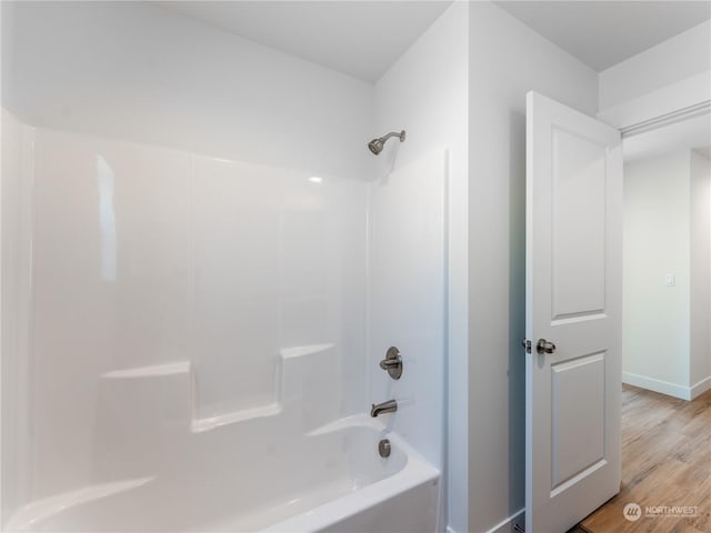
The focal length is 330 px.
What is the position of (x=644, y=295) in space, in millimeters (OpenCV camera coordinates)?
(2915, 297, 3311)

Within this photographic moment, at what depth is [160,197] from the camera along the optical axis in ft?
4.61

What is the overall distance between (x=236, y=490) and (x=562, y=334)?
1.63m

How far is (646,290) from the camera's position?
3.30m

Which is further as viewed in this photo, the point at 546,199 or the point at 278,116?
the point at 278,116

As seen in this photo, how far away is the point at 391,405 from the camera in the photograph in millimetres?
1669

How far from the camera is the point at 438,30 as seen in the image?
4.83 feet

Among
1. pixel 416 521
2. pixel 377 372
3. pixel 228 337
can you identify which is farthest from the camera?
pixel 377 372

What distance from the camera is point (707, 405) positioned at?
9.41 ft

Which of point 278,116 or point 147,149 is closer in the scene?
point 147,149

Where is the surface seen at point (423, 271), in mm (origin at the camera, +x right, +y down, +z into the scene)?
(312, 23, 1501)

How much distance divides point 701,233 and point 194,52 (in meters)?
4.37

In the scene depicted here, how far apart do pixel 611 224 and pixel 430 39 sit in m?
1.25

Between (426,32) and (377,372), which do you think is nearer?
(426,32)

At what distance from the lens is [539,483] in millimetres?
1353

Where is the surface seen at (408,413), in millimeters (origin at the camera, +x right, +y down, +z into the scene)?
(255, 712, 1590)

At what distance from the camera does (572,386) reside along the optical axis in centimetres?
147

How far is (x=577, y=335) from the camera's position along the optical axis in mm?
1485

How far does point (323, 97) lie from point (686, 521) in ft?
9.21

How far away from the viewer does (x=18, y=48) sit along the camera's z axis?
1202 mm

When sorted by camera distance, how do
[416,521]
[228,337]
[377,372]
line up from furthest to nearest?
[377,372]
[228,337]
[416,521]

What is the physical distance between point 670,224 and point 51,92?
179 inches

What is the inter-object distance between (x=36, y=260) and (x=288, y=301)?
3.21ft
